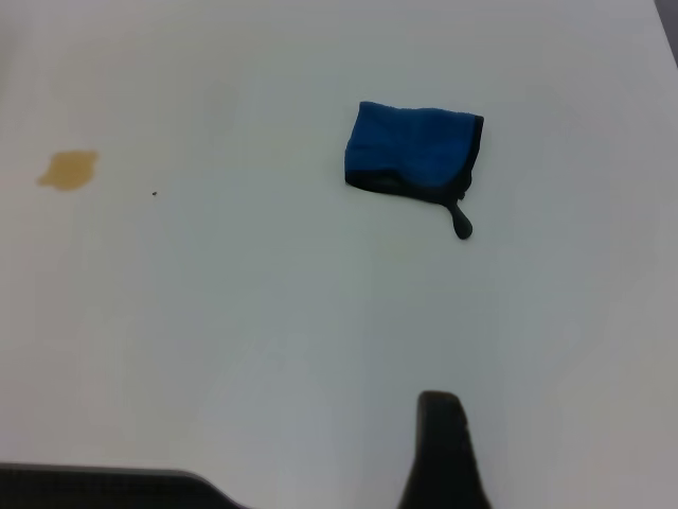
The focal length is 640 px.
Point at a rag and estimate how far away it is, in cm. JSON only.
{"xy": [413, 152], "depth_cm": 59.7}
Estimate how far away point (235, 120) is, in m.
0.638
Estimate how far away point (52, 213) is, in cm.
57.7
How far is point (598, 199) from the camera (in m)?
0.589
